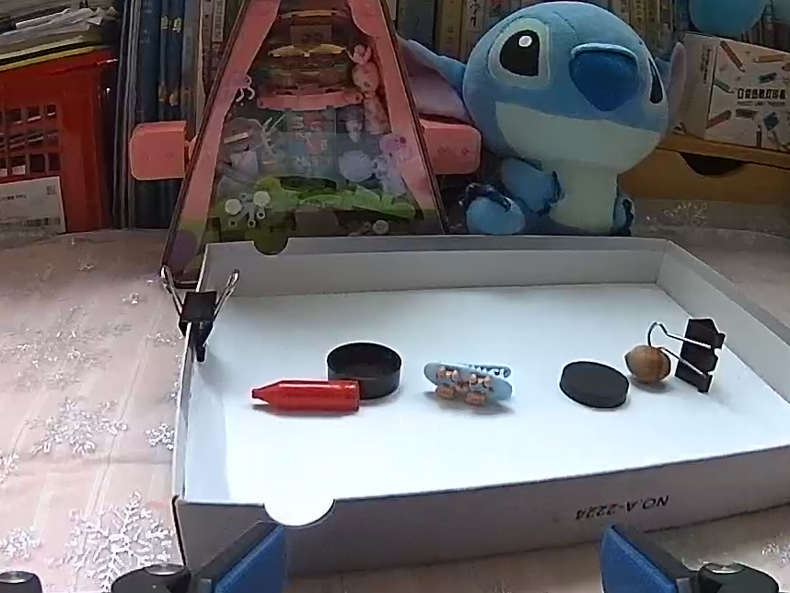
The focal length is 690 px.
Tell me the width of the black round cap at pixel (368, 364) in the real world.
Roughly 3.3 centimetres.
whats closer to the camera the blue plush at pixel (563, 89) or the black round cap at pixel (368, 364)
The black round cap.
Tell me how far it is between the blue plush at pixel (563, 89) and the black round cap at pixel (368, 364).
Roughly 22.2 centimetres.
